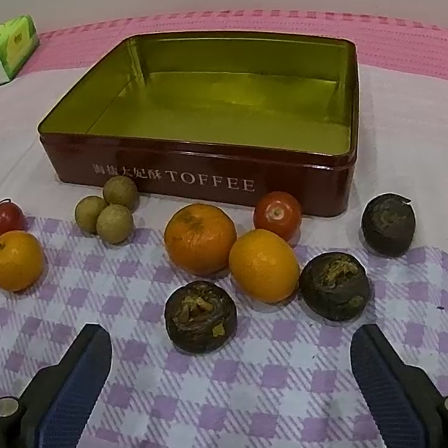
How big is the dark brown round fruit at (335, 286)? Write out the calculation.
Real span ≈ 3.7 cm
Endpoints: (335, 252), (335, 321)
Span in pixels = 321 - 252 = 69 px
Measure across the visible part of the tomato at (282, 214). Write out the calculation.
Real span ≈ 2.7 cm
Endpoints: (257, 204), (300, 222)
Span in pixels = sqrt((300 - 257)^2 + (222 - 204)^2) = 47 px
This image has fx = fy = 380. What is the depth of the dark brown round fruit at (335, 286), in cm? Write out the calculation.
Depth = focal length * real span / span in pixels = 380 * 3.7 / 69 = 20.4 cm
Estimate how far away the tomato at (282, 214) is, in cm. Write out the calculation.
Depth = focal length * real span / span in pixels = 380 * 2.7 / 47 = 21.8 cm
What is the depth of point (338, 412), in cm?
16.7
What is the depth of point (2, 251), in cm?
21.3
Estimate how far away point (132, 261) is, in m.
0.24
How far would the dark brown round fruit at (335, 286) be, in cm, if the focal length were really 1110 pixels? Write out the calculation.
Depth = focal length * real span / span in pixels = 1110 * 3.7 / 69 = 59.5 cm
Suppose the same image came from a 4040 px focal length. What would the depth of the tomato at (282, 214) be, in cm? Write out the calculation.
Depth = focal length * real span / span in pixels = 4040 * 2.7 / 47 = 232.1 cm
